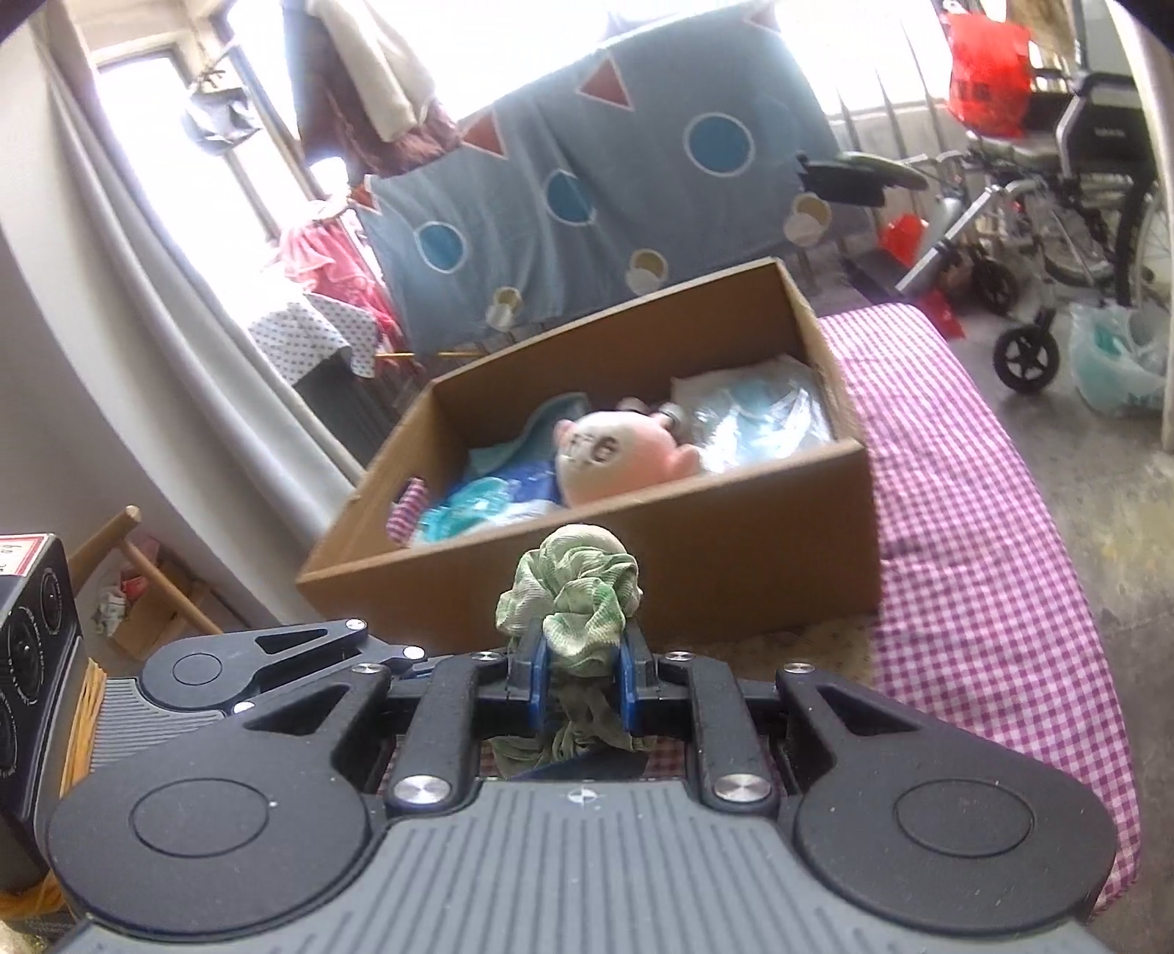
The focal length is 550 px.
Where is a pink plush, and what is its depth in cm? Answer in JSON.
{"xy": [609, 452], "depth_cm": 36.5}
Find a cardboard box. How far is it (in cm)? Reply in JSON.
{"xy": [764, 548], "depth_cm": 24.4}
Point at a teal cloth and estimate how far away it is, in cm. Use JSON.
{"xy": [536, 442], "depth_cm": 49.5}
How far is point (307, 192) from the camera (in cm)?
194.1
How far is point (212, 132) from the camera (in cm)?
120.4
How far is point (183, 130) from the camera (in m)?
1.241
